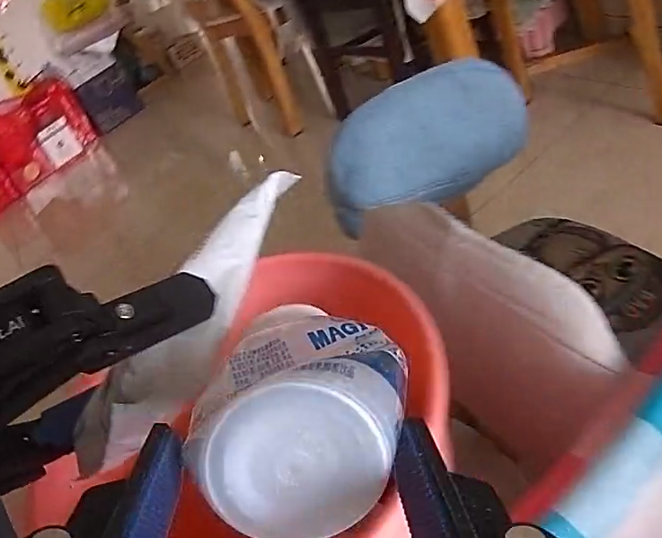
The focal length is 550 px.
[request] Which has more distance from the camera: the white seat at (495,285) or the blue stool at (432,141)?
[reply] The blue stool.
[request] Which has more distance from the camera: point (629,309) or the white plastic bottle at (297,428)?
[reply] Point (629,309).
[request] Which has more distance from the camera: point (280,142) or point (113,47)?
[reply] Point (113,47).
